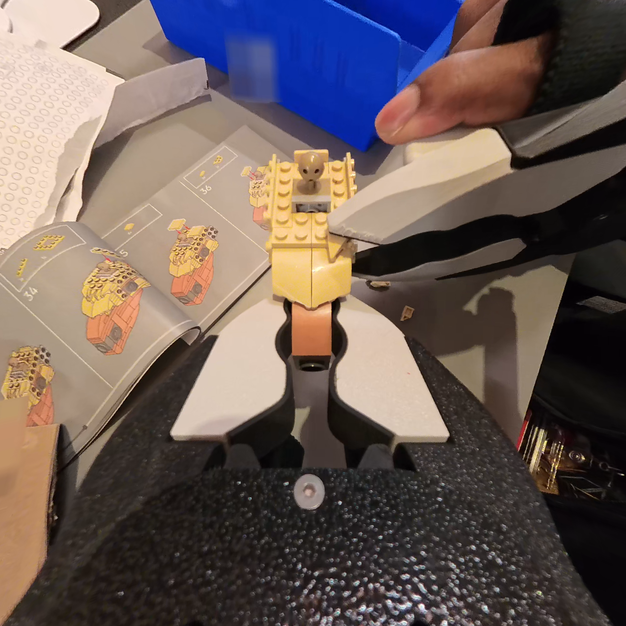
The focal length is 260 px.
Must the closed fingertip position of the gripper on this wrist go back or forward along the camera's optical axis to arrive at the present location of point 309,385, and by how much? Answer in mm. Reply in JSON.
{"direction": "forward", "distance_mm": 67}

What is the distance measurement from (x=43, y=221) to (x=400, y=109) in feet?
0.926

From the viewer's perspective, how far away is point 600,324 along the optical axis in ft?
0.813

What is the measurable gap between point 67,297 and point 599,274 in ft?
1.977

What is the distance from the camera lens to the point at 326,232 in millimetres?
102

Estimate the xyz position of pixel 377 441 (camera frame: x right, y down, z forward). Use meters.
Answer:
(0.016, 0.031, 0.064)

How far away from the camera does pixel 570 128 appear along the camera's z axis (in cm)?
6.7

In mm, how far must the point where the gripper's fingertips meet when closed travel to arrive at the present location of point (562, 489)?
251

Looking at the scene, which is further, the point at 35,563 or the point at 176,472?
the point at 35,563

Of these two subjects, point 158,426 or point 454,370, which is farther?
point 454,370

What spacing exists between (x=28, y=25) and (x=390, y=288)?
0.476 metres

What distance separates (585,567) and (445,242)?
0.231 meters

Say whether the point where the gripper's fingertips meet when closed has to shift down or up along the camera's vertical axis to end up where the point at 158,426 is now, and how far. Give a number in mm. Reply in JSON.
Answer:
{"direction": "down", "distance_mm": 39}

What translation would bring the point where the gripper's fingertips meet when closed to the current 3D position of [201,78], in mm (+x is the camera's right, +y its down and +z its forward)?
(-112, -226, 122)

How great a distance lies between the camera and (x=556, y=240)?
0.403ft

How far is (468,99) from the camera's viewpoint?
0.255ft

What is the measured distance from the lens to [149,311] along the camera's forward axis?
0.183 m

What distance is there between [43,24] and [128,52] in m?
0.093

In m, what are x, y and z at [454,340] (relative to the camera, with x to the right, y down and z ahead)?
(0.125, 0.025, 0.231)

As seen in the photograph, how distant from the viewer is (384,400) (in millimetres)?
71

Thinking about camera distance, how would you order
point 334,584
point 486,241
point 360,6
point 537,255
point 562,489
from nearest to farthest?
point 334,584 → point 486,241 → point 537,255 → point 562,489 → point 360,6

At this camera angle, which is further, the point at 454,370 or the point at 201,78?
the point at 201,78

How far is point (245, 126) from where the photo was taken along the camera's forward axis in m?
0.271

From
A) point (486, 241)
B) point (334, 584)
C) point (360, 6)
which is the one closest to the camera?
point (334, 584)

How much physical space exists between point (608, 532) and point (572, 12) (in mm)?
270

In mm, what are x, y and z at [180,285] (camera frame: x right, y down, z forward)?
(-111, -23, 219)

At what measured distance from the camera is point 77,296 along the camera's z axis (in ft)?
0.581
